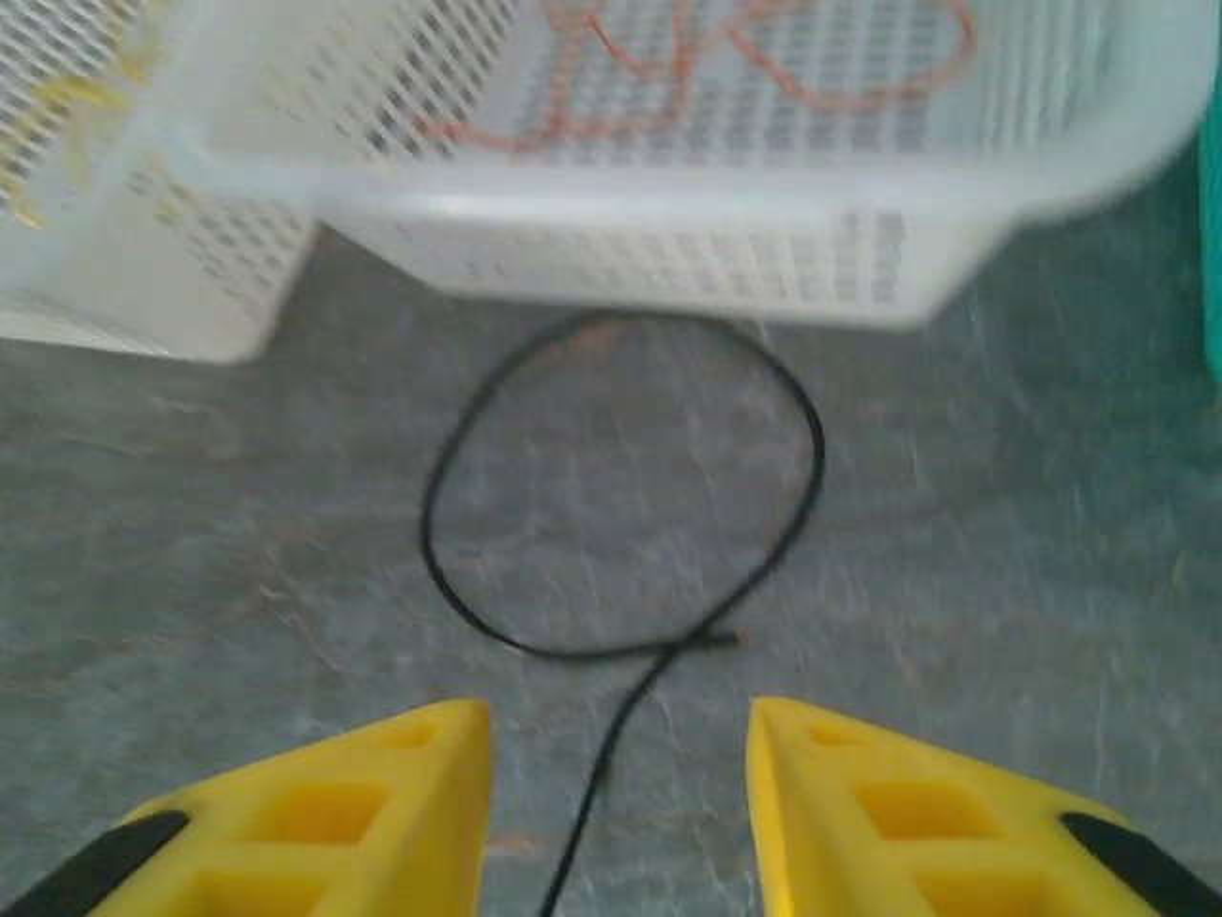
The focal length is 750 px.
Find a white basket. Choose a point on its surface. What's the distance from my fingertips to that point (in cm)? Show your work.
Where the fingertips would meet: pixel (621, 733), depth ~ 9.3 cm
White basket: pixel (770, 205), depth ~ 15.1 cm
Ahead = object depth - fingertip depth = 15.1 - 9.3 = 5.8 cm
Right of the fingertips ~ 3.0 cm
Down from the fingertips ~ -8.5 cm
Distance = sqrt(ahead**2 + right**2 + down**2) = sqrt(5.8**2 + 3.0**2 + (-8.5)**2) = 10.7 cm
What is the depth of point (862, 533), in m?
0.22
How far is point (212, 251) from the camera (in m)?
0.26
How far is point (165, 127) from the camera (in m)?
0.21
